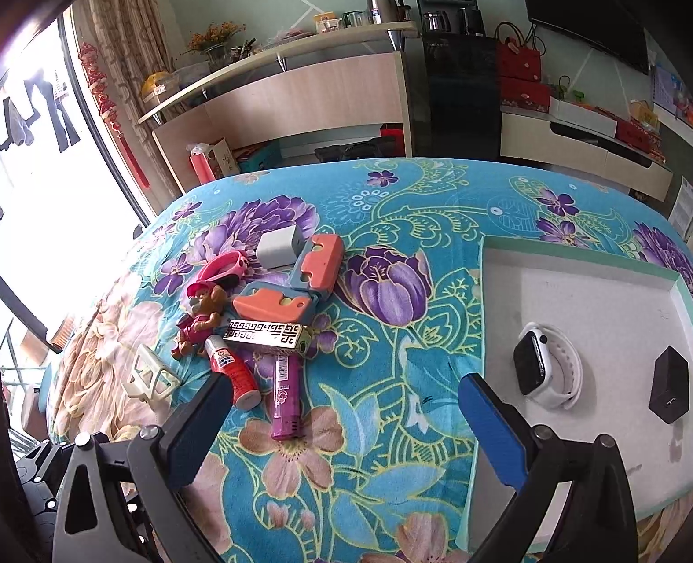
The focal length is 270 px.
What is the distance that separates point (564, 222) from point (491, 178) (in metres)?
0.121

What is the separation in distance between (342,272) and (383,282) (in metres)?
0.043

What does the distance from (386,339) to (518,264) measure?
144 millimetres

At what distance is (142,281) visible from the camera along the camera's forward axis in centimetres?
31.5

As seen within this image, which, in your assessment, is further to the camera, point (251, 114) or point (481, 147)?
point (251, 114)

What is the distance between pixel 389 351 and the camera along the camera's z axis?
0.190m

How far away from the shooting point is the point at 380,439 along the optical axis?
5.78 inches

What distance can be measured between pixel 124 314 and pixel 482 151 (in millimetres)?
1394

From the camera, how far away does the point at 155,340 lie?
238 millimetres

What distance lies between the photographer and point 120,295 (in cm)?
30.3

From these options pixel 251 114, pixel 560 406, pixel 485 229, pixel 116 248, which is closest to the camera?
pixel 560 406

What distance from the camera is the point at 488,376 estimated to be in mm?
158

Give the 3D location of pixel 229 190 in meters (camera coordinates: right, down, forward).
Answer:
(-0.217, -0.172, 0.452)

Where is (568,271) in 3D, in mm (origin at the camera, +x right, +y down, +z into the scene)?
(215, -14, 196)

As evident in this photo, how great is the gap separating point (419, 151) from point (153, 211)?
1.572 metres

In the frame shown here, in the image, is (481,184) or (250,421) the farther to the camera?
(481,184)

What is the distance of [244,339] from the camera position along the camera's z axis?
0.200m

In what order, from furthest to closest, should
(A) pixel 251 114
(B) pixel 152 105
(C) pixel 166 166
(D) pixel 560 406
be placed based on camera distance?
(A) pixel 251 114
(C) pixel 166 166
(B) pixel 152 105
(D) pixel 560 406

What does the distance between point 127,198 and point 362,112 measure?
4.758 feet

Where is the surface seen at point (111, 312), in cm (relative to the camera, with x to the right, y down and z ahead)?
(-34.6, 3.8, 28.4)

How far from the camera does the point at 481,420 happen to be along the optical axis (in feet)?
0.271

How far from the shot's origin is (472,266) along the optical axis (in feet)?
0.756

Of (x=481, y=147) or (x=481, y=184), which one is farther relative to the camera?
(x=481, y=147)
